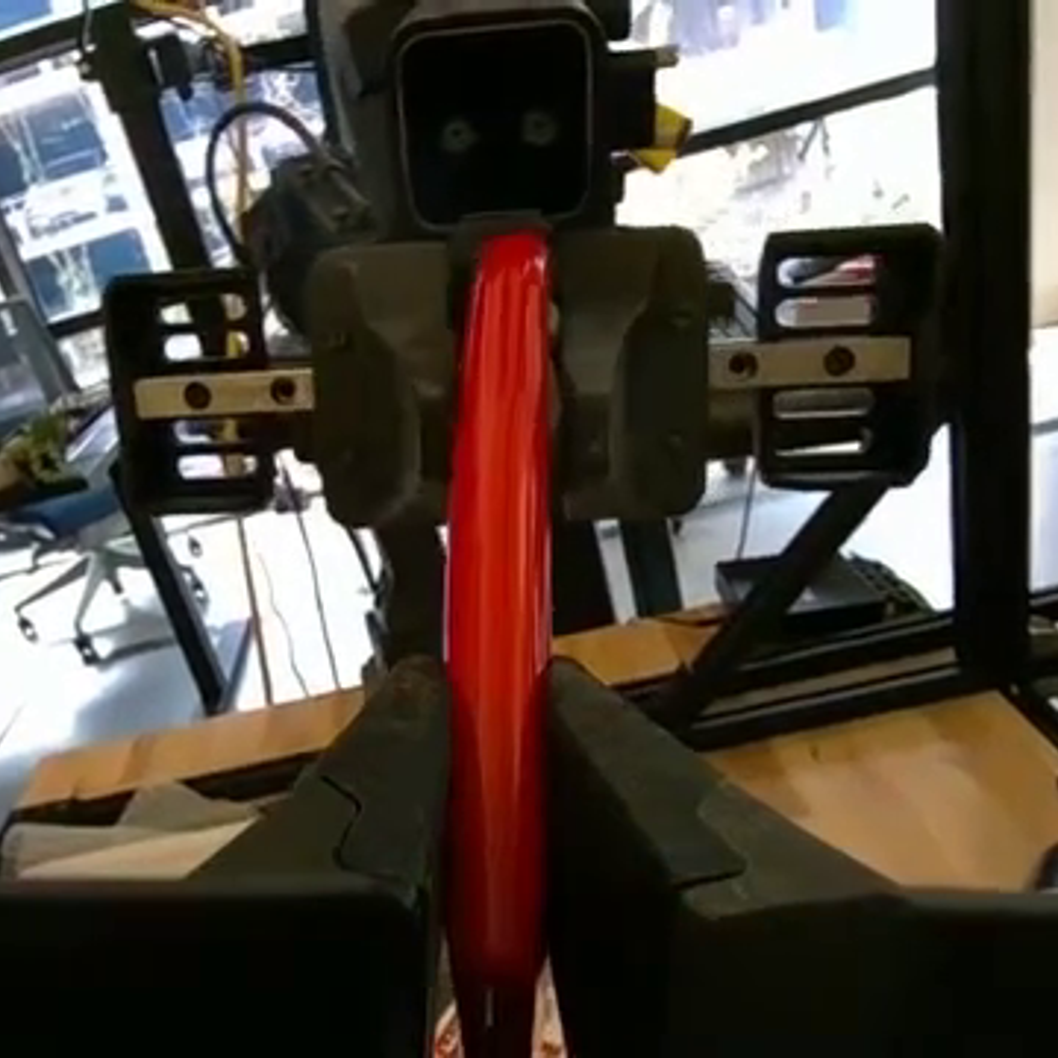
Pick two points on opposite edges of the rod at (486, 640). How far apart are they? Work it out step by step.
Real size ≈ 1.0 cm
Opposite edges: (444, 640), (547, 641)
Apparent size = √((547 - 444)² + (641 - 640)²) = 103 px
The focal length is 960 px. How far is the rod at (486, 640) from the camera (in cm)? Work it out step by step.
Distance = focal length × real size / apparent size = 960 × 1.0 / 103 = 9.3 cm
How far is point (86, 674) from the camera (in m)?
2.843
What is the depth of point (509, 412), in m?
0.110
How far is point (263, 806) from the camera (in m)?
0.723
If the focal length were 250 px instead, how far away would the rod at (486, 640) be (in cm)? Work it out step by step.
Distance = focal length × real size / apparent size = 250 × 1.0 / 103 = 2.4 cm
